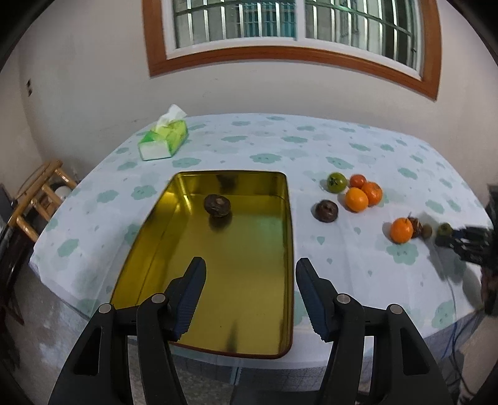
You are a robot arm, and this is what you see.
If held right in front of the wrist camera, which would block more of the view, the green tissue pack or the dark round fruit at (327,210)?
The green tissue pack.

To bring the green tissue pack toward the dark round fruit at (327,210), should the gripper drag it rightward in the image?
Yes.

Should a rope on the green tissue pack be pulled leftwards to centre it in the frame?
No.

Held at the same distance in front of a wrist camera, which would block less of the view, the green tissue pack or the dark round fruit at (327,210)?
The dark round fruit.

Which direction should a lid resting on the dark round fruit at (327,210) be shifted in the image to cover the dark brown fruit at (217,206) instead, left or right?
Left.

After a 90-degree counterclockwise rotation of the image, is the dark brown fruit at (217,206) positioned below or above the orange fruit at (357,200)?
Below.

